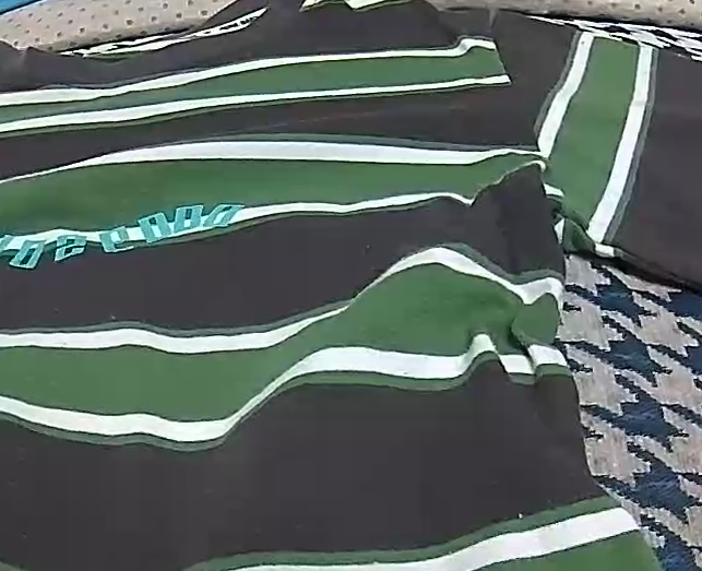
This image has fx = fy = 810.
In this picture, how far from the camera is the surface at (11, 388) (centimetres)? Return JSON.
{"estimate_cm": 21.3}
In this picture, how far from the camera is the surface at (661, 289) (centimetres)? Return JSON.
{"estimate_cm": 24.3}
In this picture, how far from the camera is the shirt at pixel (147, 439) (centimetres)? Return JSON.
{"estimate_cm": 20.1}
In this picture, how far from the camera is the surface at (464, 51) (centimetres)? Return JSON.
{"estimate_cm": 34.3}
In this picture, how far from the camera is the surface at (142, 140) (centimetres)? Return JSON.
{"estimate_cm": 31.1}
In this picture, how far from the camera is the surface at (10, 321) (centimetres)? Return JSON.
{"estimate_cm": 23.8}
